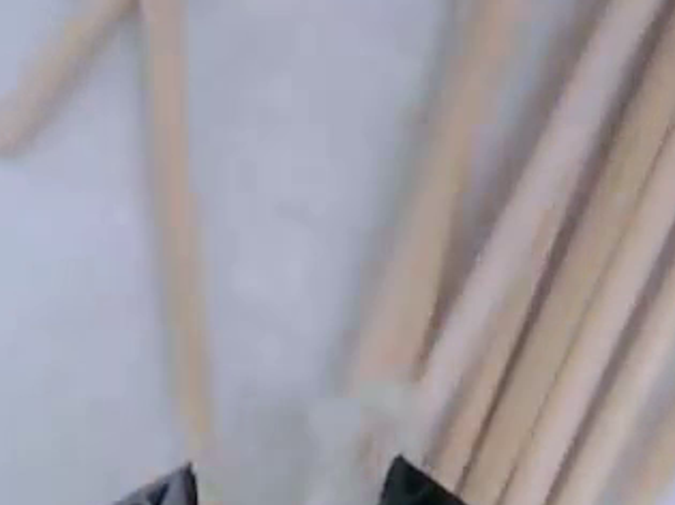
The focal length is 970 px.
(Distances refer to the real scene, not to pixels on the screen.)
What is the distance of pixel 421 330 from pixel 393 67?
1.58 inches

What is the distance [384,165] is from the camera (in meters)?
0.150

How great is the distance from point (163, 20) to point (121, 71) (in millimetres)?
11

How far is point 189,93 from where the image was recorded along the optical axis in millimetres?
153

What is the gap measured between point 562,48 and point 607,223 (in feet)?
0.085

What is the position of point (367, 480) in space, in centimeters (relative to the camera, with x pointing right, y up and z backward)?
(0.5, -3.8, -16.1)

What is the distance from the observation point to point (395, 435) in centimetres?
15.7

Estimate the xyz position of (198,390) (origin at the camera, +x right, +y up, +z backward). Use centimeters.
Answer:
(-2.4, -2.4, -16.3)

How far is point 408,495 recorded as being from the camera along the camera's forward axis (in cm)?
12.2

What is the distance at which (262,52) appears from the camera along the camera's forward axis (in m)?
0.150

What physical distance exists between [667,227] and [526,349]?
1.05 inches

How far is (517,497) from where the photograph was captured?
0.156m

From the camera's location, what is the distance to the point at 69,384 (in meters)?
0.168

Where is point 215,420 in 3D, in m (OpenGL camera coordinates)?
(-0.021, -0.029, -0.164)

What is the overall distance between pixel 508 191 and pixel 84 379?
0.079 metres

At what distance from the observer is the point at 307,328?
0.517 ft

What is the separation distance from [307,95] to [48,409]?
74 mm

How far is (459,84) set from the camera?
14.5 centimetres
